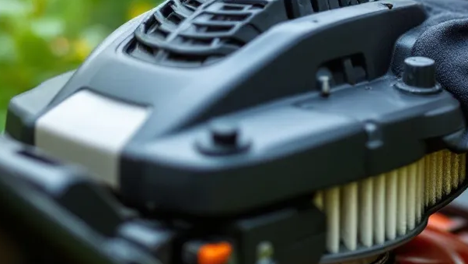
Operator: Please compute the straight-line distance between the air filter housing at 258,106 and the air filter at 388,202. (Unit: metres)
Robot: 0.099 metres.
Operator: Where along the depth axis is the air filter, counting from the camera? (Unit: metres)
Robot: 0.911 metres.
